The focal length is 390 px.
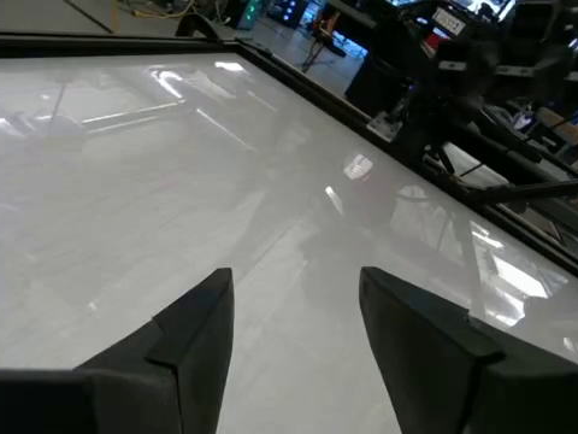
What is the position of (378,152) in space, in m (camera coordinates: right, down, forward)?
(0.153, -0.111, 0.688)

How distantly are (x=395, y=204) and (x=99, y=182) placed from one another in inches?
15.33

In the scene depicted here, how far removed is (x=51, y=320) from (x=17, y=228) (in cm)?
6.9

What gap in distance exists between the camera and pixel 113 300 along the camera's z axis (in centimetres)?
21.5

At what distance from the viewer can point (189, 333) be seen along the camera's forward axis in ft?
0.217

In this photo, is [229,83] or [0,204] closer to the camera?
[0,204]

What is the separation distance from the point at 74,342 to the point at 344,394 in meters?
0.165

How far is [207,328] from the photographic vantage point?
7.5 centimetres

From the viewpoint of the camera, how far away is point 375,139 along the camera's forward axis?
2.332 ft

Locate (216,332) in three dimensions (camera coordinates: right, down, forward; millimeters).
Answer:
(-16, 25, 83)

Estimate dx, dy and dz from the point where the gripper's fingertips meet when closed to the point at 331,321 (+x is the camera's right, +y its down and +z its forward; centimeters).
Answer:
(3.0, 5.8, 18.4)

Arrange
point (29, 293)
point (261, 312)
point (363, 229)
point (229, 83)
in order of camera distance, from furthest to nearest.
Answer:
point (229, 83) > point (363, 229) > point (261, 312) > point (29, 293)

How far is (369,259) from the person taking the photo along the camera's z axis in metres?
0.397

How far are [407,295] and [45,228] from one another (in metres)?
0.229

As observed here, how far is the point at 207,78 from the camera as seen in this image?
1.866 ft

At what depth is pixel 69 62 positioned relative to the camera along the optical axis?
16.14 inches

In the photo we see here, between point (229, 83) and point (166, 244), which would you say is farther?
point (229, 83)

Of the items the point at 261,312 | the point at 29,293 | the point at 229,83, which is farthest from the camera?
the point at 229,83

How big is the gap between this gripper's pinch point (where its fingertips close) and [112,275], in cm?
16.0

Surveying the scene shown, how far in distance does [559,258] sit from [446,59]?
1.326ft

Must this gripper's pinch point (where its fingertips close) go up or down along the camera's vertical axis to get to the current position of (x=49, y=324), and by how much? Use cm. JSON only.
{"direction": "down", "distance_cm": 3.5}

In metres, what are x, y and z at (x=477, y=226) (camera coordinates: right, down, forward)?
(0.300, 0.015, 0.646)

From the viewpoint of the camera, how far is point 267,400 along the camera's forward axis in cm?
21.9

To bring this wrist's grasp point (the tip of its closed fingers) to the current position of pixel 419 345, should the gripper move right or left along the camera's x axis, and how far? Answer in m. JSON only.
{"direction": "right", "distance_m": 0.023}

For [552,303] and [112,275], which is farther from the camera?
[552,303]

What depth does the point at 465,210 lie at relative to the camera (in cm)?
67.6

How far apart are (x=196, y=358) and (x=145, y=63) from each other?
1.708 feet
